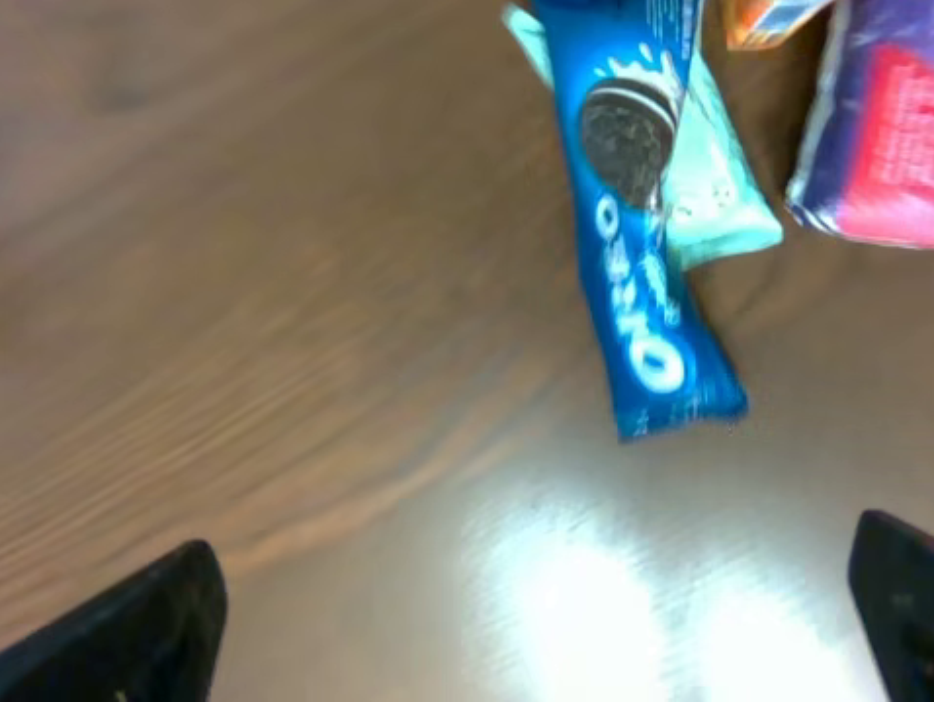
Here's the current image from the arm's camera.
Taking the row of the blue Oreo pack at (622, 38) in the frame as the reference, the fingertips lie below it.
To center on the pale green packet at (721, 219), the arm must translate right.
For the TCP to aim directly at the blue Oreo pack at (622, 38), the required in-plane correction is 1.4 in to the right and 3.1 in up.
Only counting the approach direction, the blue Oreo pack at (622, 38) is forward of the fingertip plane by 6.9 in.
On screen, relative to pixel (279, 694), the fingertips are higher.
